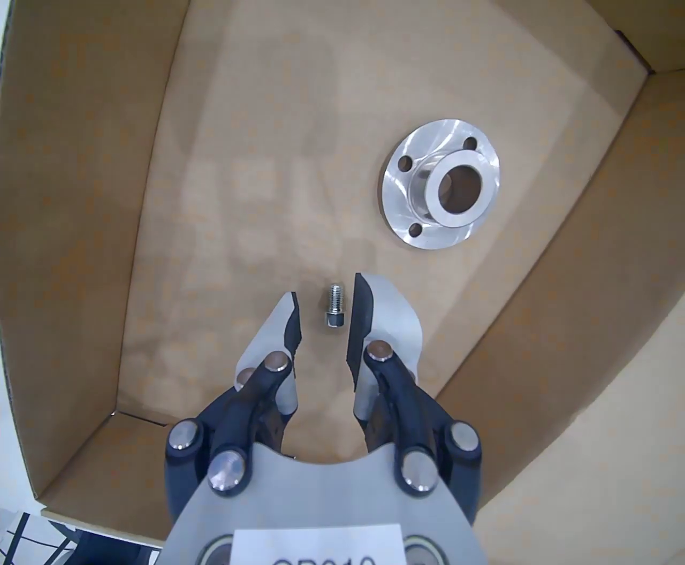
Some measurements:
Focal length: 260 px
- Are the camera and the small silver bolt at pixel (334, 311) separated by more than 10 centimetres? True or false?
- true
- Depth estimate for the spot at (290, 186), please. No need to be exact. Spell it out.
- twelve centimetres
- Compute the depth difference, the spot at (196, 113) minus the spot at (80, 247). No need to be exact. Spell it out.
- two centimetres
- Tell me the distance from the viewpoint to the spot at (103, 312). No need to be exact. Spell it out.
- eleven centimetres
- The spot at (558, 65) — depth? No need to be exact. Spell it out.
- ten centimetres
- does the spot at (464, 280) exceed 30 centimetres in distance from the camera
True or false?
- false
